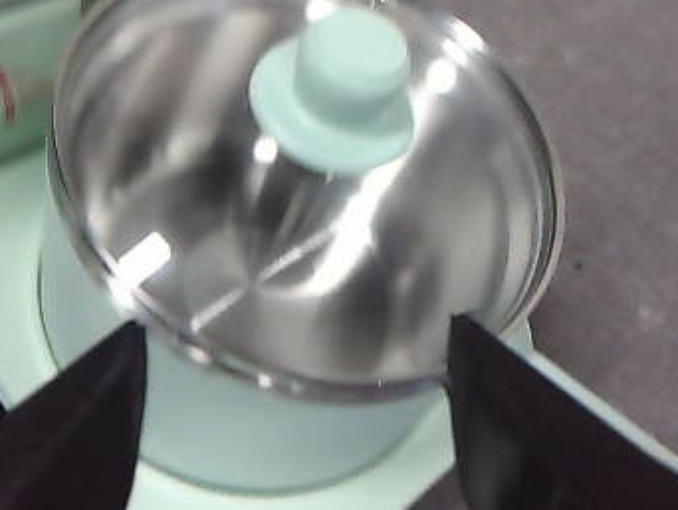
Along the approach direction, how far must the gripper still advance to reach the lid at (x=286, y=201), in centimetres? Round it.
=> 21
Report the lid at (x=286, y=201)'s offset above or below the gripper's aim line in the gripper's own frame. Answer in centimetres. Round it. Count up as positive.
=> -8
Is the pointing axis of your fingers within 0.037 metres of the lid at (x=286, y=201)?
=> No.
